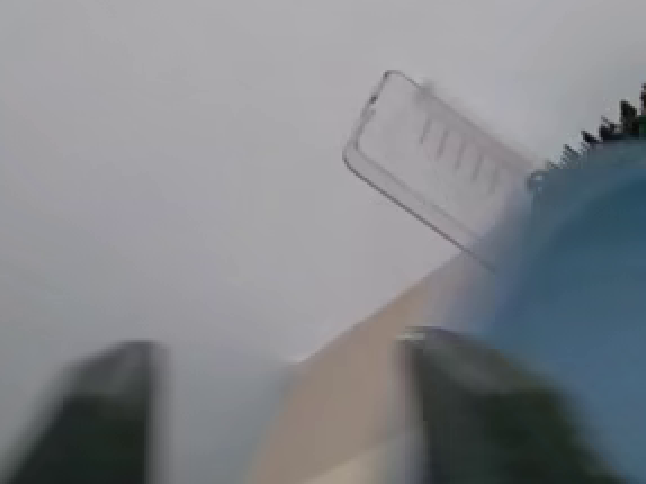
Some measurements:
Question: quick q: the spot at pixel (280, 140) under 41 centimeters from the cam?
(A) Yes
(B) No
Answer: (B)

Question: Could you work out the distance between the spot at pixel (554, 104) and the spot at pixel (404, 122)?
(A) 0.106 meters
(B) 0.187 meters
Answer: (A)

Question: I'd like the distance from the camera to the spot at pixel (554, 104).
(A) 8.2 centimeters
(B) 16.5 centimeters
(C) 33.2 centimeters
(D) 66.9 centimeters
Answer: (D)

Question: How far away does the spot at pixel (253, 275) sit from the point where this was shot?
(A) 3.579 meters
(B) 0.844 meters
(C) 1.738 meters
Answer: (B)

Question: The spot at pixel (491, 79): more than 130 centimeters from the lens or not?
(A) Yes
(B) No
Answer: (B)

